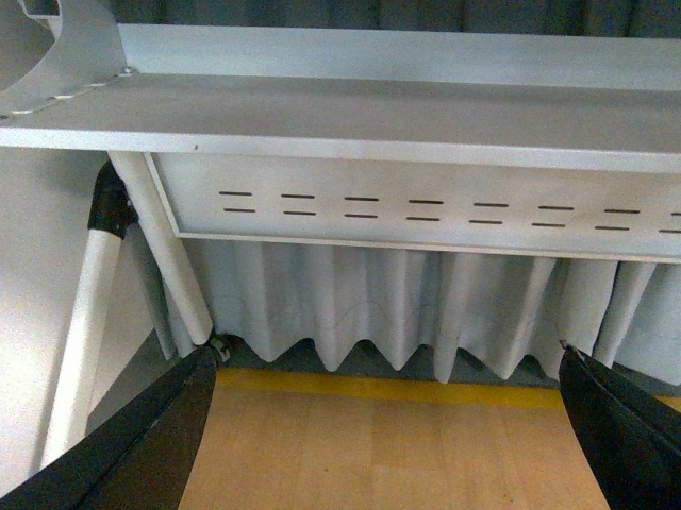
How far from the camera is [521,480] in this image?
0.66 meters

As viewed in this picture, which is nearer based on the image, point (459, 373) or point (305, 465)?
point (305, 465)

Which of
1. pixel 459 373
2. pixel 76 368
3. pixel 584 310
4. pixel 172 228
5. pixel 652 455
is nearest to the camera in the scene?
pixel 652 455

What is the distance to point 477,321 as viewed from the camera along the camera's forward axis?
80.5cm

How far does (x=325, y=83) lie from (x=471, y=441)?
60.4 cm

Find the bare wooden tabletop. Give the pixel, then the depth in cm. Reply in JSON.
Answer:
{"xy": [383, 458], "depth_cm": 68.7}

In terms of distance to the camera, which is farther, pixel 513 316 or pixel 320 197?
pixel 513 316

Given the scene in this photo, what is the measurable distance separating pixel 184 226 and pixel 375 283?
34.2cm

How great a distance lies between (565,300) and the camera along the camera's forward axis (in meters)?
0.70

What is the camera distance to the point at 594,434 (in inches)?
3.33

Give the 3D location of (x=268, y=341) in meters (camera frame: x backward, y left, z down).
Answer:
(-0.803, 0.135, 0.152)

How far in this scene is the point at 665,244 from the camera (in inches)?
21.95

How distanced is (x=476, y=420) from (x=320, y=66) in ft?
2.03

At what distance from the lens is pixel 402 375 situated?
824 mm

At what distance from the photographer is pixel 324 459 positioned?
684 millimetres

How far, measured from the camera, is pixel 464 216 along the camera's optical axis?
546 mm

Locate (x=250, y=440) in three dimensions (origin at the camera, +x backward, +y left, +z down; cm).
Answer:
(-70.5, 14.9, 29.9)

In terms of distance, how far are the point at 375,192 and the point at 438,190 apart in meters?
0.08
